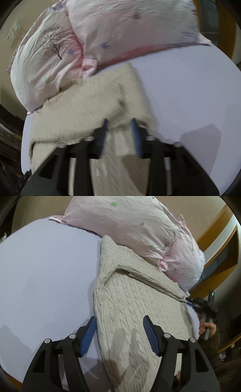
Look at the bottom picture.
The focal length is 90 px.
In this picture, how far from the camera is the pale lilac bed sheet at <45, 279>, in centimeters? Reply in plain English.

From the lens, the pale lilac bed sheet at <45, 279> is about 10.4 cm away.

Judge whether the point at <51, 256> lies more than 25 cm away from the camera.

No

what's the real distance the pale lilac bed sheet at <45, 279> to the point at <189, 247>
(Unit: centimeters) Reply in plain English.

The distance separating the pale lilac bed sheet at <45, 279> and the point at <189, 247> is roughly 67.7 cm.

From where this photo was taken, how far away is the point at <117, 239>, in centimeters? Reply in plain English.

Seen from the camera, the point at <117, 239> lies at a depth of 31.0 cm.

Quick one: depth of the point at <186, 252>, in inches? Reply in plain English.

Measured from the camera, the point at <186, 252> is 16.3 in away.

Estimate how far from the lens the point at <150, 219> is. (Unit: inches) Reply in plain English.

Looking through the camera, the point at <150, 219> is about 10.4 in away.

